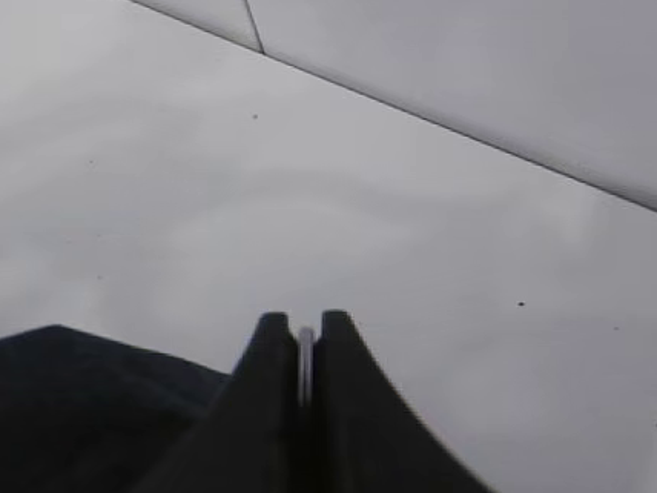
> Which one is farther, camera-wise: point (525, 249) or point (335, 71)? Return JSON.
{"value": "point (335, 71)"}
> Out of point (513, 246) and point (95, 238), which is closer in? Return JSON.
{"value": "point (513, 246)"}
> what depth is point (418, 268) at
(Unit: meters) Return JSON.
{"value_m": 0.311}
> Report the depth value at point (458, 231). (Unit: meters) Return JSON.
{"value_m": 0.316}
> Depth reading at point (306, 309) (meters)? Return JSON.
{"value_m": 0.311}
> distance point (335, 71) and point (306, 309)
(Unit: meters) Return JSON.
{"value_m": 0.130}
